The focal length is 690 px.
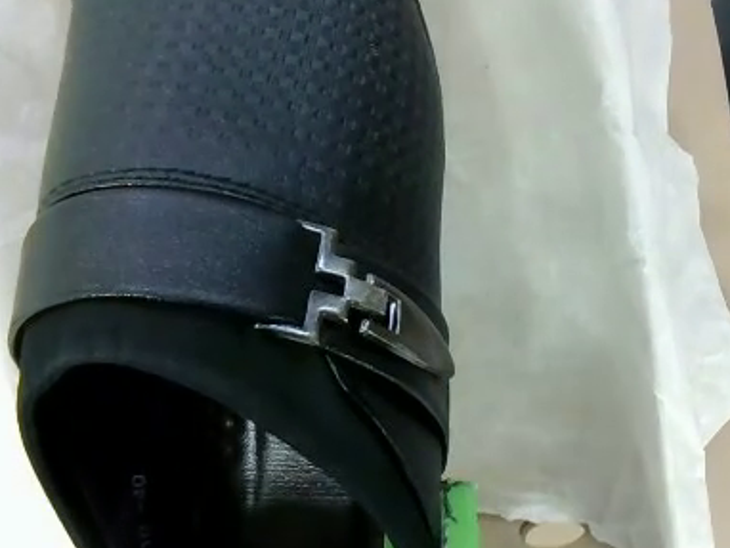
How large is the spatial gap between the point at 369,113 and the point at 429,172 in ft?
0.063

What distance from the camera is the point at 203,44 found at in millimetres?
109

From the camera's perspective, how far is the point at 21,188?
0.217 meters

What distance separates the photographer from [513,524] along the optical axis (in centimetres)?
28.4

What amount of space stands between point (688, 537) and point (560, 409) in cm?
10.0

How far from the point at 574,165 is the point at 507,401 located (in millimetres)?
125

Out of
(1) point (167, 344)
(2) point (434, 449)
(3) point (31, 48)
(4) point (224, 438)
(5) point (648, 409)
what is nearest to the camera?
(1) point (167, 344)

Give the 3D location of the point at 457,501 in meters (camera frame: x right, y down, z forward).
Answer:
(0.017, 0.042, 0.123)

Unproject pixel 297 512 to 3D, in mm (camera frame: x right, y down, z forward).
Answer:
(-15, 49, 136)

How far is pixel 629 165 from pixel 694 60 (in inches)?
3.41

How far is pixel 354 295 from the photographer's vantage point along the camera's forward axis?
0.356 ft

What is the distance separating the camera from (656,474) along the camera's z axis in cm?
17.9

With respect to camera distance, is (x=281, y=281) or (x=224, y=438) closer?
(x=281, y=281)

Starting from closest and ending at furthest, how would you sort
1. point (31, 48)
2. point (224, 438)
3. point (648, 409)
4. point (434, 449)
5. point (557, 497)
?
1. point (434, 449)
2. point (224, 438)
3. point (648, 409)
4. point (31, 48)
5. point (557, 497)

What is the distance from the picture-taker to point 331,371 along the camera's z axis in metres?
0.104

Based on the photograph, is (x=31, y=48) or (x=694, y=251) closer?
(x=694, y=251)

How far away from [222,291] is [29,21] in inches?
7.40

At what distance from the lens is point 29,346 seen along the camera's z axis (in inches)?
3.95

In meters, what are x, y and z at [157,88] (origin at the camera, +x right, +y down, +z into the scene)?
(-0.034, -0.030, 0.107)

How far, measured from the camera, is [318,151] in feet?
0.366

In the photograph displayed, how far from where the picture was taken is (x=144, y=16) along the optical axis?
11.1 cm

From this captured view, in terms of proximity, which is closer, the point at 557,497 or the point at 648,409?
the point at 648,409

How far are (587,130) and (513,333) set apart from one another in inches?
4.97
